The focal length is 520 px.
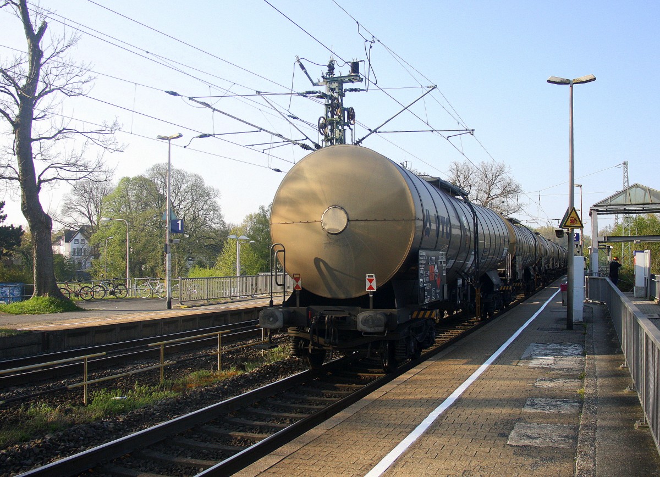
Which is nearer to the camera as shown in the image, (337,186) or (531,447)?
(531,447)

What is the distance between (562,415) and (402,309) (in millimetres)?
2845

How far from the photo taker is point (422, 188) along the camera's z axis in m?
9.55

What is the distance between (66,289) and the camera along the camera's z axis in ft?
83.8

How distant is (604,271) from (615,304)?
1101 inches

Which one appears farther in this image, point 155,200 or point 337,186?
point 155,200

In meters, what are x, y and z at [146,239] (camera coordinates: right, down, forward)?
(-15.50, 0.07, 44.16)

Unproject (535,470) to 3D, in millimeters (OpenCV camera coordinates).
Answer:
(1808, 2040, 4586)

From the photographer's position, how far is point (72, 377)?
9.84 metres

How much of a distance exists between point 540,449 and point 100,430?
5067 millimetres

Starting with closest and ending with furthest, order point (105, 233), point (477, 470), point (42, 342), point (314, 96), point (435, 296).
point (477, 470)
point (435, 296)
point (42, 342)
point (314, 96)
point (105, 233)

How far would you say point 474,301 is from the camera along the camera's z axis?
15.1 meters

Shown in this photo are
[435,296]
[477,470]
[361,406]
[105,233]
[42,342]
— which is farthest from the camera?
[105,233]

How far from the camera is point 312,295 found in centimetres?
938

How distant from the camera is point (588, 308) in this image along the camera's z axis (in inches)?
751

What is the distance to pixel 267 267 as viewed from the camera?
4681 cm

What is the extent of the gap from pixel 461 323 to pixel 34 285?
1563 centimetres

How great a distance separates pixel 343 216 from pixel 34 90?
653 inches

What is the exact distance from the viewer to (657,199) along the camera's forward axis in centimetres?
2398

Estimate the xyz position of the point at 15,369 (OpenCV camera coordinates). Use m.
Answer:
(-4.23, 1.76, 7.04)

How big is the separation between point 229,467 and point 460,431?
2.46 metres

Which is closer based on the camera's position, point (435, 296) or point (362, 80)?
point (435, 296)

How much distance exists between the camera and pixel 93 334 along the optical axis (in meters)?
13.5
